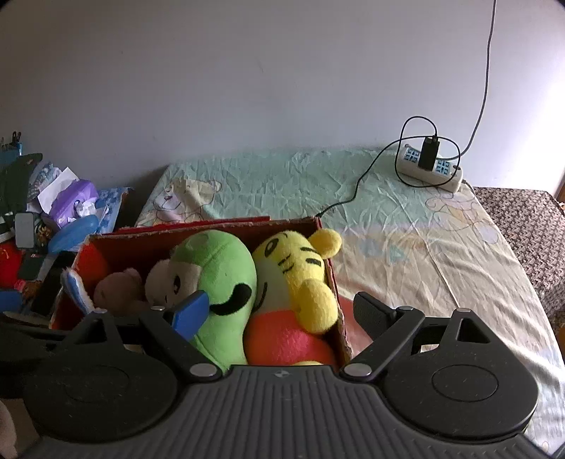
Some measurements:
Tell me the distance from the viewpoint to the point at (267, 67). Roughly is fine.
approximately 50 centimetres
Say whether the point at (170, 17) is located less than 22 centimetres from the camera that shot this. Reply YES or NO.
NO
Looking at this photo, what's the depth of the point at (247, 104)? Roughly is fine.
approximately 56 centimetres
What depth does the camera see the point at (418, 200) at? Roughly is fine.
approximately 49 centimetres
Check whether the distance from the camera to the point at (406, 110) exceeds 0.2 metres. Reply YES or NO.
YES
